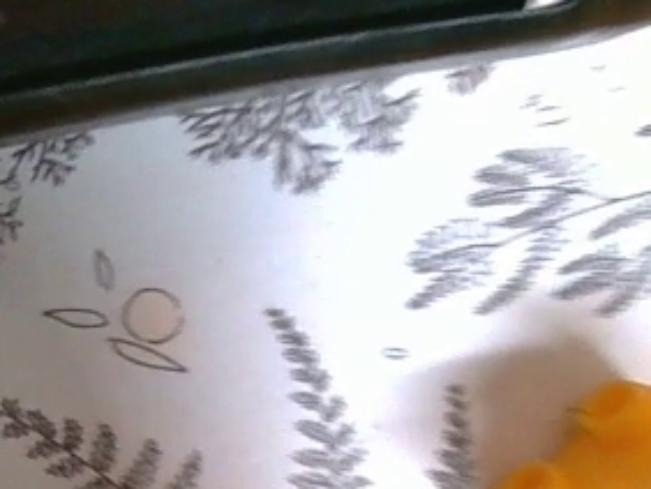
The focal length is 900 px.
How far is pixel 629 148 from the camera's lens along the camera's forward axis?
0.135 metres

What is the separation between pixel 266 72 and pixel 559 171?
0.060 meters

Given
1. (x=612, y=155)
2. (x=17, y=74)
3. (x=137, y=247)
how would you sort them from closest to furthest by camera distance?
(x=17, y=74) < (x=137, y=247) < (x=612, y=155)

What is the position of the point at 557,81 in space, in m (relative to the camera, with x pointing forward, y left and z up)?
(0.131, -0.031, 0.022)

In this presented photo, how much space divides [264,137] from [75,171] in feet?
0.081

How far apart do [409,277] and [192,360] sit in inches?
1.25

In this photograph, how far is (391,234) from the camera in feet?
0.405

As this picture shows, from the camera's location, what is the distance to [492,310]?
129 millimetres

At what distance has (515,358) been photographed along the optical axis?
130 mm

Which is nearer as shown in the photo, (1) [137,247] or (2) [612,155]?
(1) [137,247]

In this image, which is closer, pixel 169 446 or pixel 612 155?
pixel 169 446

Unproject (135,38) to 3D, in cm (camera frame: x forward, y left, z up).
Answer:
(7.8, 1.7, 1.8)

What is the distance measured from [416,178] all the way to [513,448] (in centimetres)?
4.1

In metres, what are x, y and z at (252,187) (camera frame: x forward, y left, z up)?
(0.117, 0.010, 0.007)

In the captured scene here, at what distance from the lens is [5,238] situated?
10.7 centimetres

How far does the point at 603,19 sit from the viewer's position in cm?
9.6

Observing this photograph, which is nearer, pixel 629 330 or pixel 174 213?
pixel 174 213

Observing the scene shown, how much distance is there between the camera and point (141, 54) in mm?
80

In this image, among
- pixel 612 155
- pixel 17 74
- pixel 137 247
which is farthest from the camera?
pixel 612 155

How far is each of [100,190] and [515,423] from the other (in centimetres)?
6.6

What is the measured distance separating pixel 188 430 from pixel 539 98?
66mm

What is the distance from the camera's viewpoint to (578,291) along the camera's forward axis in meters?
0.133

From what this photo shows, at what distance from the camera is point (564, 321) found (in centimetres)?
13.2
